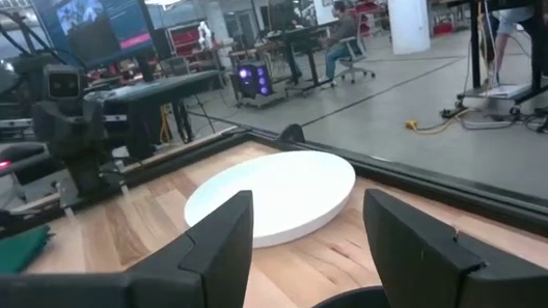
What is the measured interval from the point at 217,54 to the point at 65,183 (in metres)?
4.619

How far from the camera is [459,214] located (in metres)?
0.397

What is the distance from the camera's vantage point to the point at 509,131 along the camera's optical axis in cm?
247.2

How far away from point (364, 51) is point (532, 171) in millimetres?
4096

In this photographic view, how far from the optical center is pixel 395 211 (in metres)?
0.087

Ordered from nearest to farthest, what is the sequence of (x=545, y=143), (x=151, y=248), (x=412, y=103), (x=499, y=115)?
(x=151, y=248)
(x=545, y=143)
(x=499, y=115)
(x=412, y=103)

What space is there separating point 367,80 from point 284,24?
1.430 metres

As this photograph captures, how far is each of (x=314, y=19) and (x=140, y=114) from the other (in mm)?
4237

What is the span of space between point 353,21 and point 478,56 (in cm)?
221.8

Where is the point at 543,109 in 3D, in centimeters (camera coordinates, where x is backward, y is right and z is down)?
(-257.5, 209.5, -34.8)

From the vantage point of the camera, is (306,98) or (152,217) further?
(306,98)

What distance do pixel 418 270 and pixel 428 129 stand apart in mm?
3054

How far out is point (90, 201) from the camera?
0.676 metres

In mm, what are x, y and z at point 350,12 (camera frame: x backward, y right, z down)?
(-4859, 1115, -2067)

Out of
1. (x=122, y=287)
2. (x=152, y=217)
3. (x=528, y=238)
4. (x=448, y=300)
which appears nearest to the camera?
(x=122, y=287)

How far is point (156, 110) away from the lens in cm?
124.8

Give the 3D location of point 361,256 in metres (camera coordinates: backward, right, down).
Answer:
(-0.370, 0.095, 0.112)

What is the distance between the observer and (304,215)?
46.3cm

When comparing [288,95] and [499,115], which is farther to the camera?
[288,95]

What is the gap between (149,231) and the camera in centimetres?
52.8

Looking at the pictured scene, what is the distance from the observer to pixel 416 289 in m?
0.075

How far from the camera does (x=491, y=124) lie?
103.84 inches

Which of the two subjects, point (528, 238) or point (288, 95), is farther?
point (288, 95)
